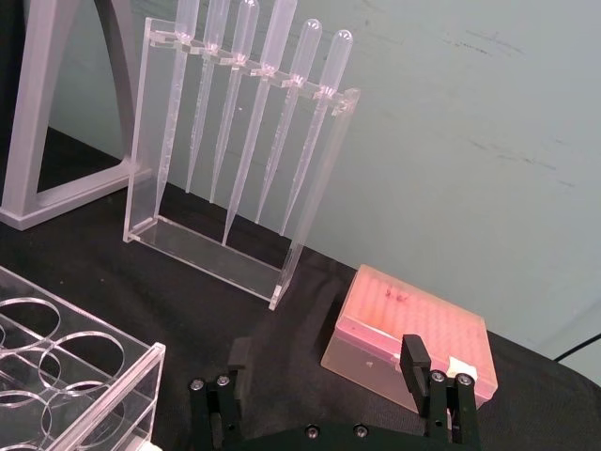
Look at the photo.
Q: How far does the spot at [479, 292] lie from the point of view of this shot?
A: 69.0 cm.
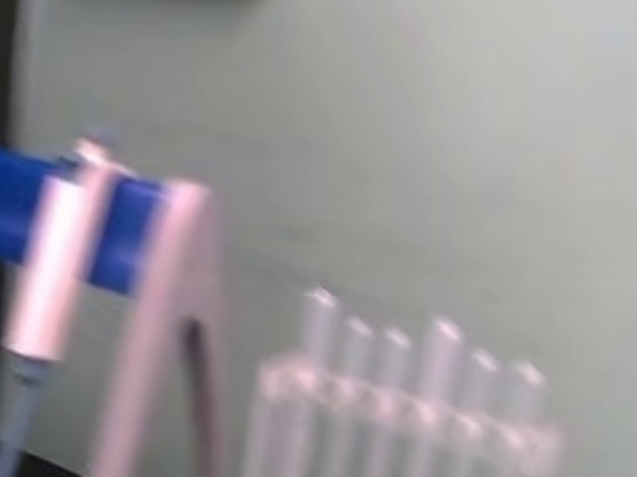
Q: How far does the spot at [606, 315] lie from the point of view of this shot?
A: 74.1 cm.
